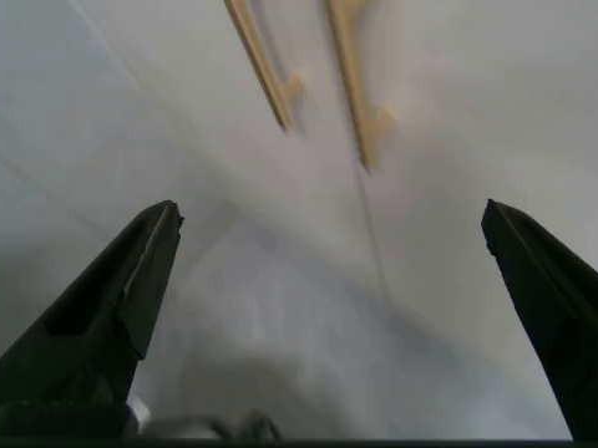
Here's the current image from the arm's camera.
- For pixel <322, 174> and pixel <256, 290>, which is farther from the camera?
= pixel <256, 290>
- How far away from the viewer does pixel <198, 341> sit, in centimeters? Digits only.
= 84
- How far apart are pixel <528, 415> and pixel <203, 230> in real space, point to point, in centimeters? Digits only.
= 70
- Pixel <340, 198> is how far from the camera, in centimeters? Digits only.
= 47
